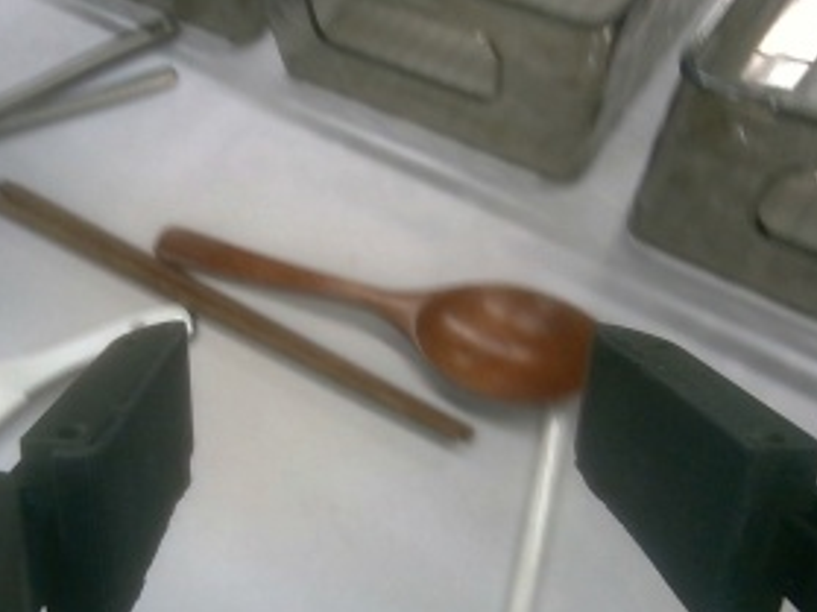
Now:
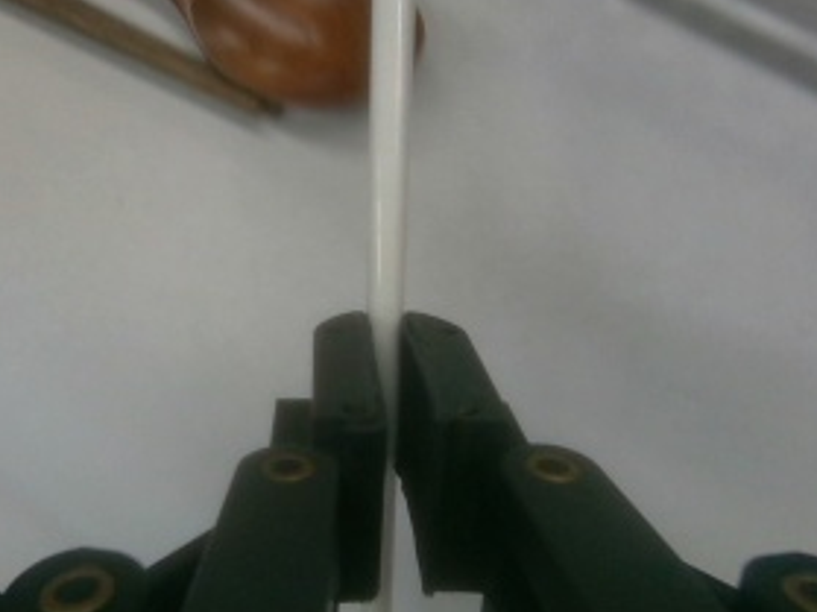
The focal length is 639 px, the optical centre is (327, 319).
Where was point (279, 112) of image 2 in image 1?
[471, 439]
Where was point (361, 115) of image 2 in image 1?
[541, 443]
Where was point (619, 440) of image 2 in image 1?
out of view
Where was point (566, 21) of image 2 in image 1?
hidden
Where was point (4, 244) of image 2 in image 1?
[237, 535]
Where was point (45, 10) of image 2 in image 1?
[283, 349]
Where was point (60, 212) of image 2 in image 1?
[286, 510]
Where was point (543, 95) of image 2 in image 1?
hidden
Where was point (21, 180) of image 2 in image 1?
[255, 481]
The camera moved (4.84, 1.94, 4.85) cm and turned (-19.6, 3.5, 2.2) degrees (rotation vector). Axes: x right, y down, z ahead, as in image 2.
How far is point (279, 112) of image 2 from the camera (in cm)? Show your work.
In image 1: (471, 439)
Lens distortion: small
Corrected for the turn = (471, 439) rotated by (19.6, -3.5, -2.2) degrees = (430, 213)
Disparity in x = 430 - 279 = 151 px
Pixels from centre = 430 - 327 = 103 px
Depth = (focal length * move right - pixels from centre * move ahead) / disparity = (639 * 4.84 - 103 * 4.85) / 151 = (3092.76 - 499.55) / 151 = 2593.21 / 151 = 17.2 cm
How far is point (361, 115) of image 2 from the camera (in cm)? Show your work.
In image 1: (541, 443)
Lens distortion: small
Corrected for the turn = (541, 443) rotated by (19.6, -3.5, -2.2) degrees = (497, 214)
Disparity in x = 497 - 361 = 136 px
Pixels from centre = 497 - 327 = 170 px
Depth = (focal length * move right - pixels from centre * move ahead) / disparity = (639 * 4.84 - 170 * 4.85) / 136 = (3092.76 - 824.5) / 136 = 2268.26 / 136 = 16.7 cm
